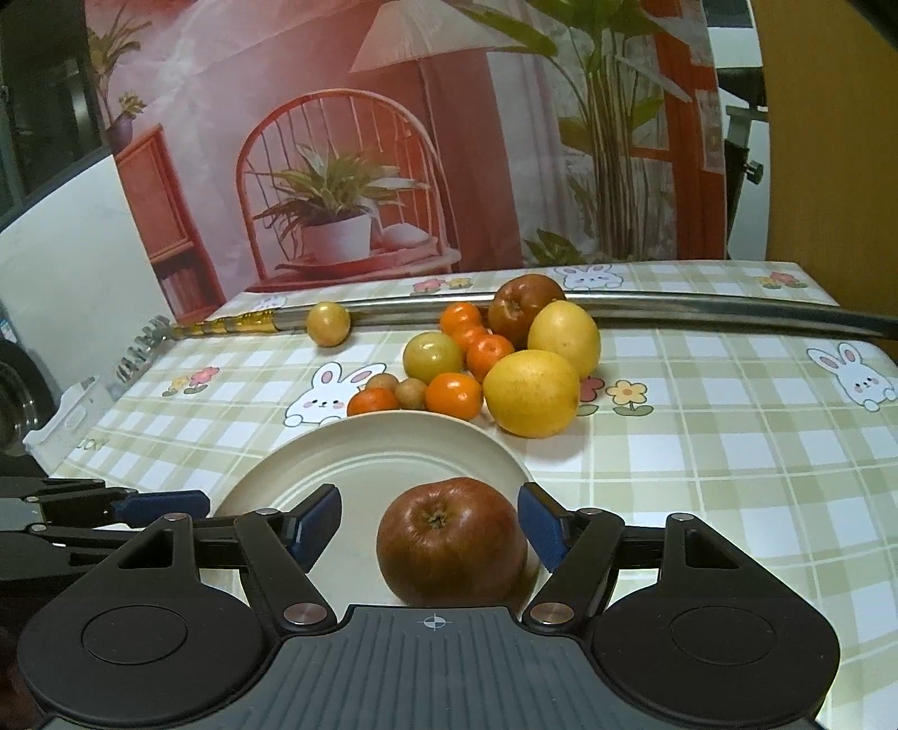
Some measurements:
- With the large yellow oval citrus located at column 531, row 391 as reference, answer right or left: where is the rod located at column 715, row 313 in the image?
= right
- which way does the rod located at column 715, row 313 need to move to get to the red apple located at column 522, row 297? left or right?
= left
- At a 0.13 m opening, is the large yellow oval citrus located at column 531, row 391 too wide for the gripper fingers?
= nope
